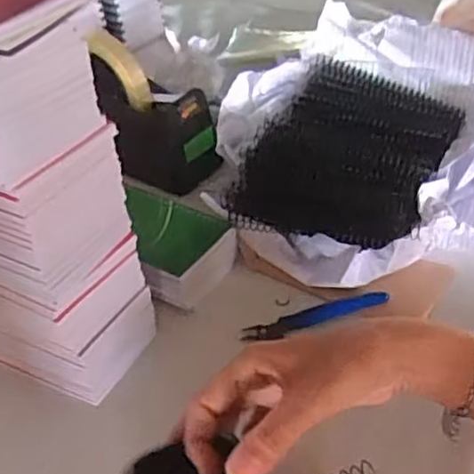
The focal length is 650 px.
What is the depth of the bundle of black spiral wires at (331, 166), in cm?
61.4
